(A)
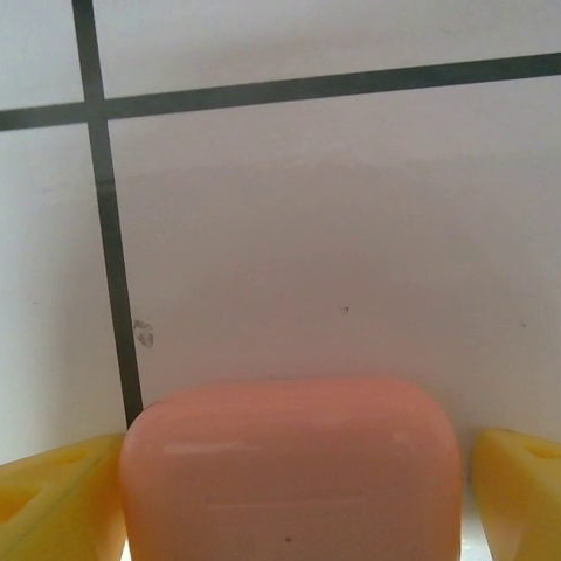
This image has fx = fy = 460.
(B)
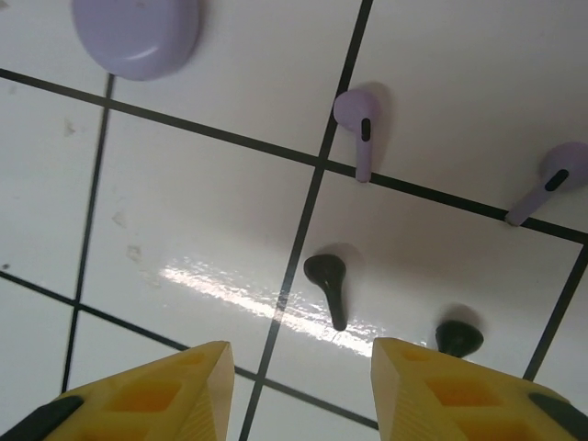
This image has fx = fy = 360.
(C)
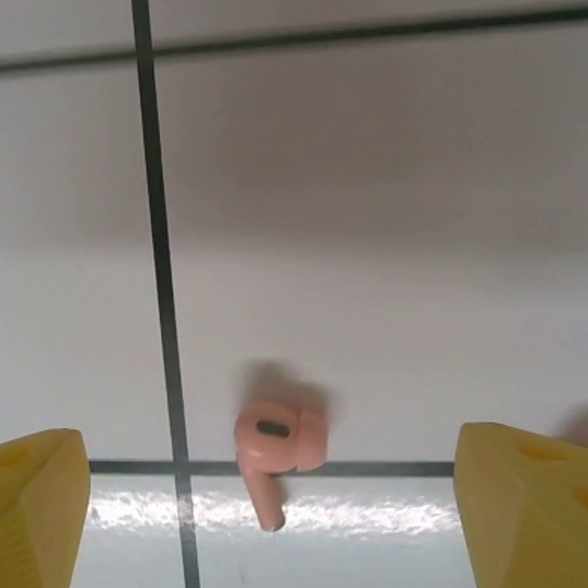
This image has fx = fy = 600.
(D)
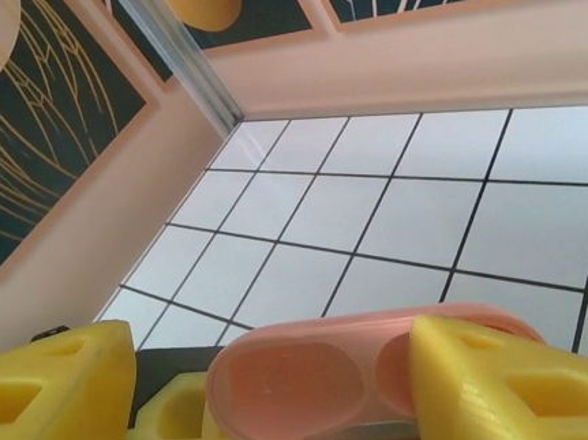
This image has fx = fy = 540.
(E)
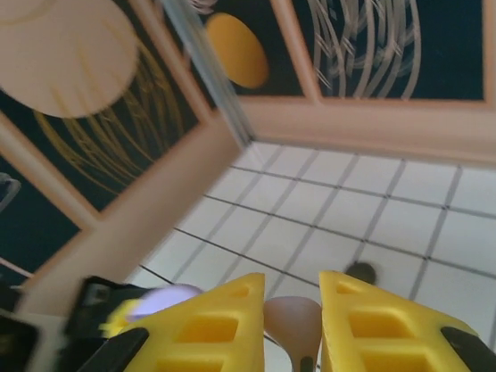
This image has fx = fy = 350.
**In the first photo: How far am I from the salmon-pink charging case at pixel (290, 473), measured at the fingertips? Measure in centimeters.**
The salmon-pink charging case at pixel (290, 473) is located 2.2 cm from the end effector's fingertips.

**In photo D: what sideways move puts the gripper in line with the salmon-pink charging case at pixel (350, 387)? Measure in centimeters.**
The side-to-side move that centers the gripper on the salmon-pink charging case at pixel (350, 387) is 1.4 cm to the right.

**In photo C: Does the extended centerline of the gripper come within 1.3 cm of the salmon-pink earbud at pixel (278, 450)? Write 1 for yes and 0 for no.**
0

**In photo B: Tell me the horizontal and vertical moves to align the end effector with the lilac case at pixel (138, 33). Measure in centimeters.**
The gripper is lined up with the lilac case at pixel (138, 33) once it moves 6.0 cm to the left and 7.6 cm up.

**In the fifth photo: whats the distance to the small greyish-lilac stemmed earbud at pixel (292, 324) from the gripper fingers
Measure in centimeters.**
The Euclidean distance from the gripper fingertips to the small greyish-lilac stemmed earbud at pixel (292, 324) is 0.9 cm.

